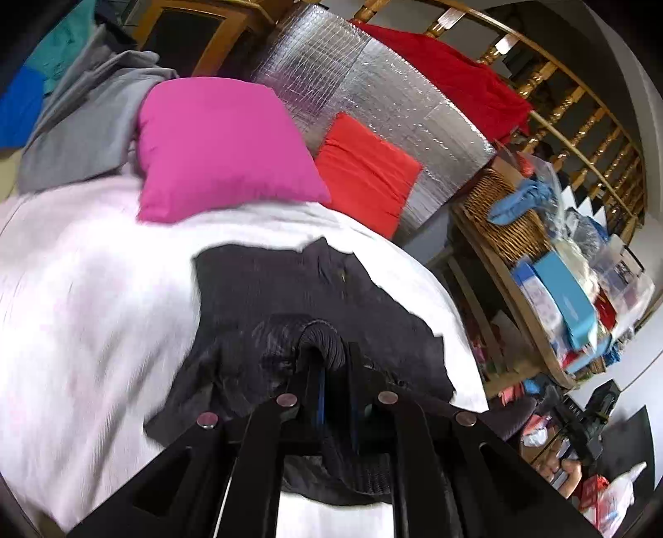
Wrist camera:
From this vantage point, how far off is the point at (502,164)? 0.779 m
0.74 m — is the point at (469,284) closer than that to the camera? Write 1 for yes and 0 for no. 0
